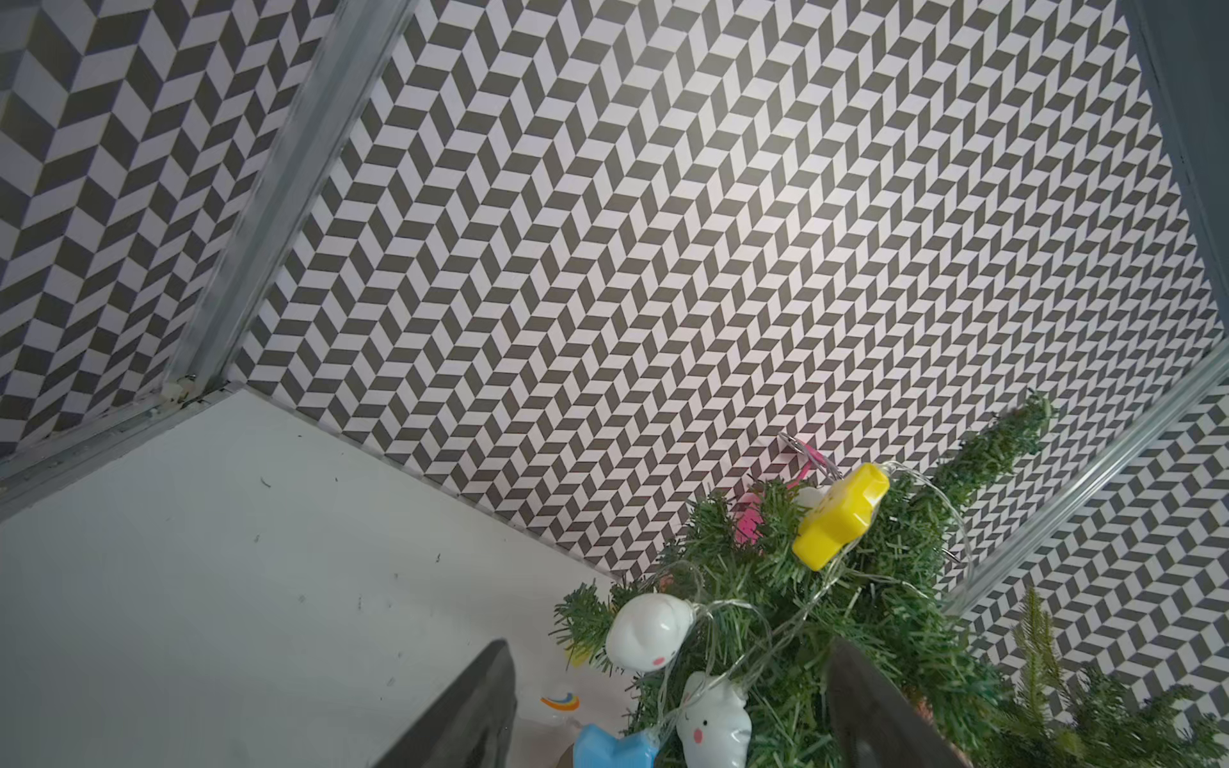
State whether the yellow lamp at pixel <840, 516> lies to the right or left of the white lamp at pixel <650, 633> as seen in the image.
Right.

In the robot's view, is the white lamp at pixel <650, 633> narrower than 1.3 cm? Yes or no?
No.

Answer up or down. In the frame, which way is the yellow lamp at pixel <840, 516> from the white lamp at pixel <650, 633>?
Up.

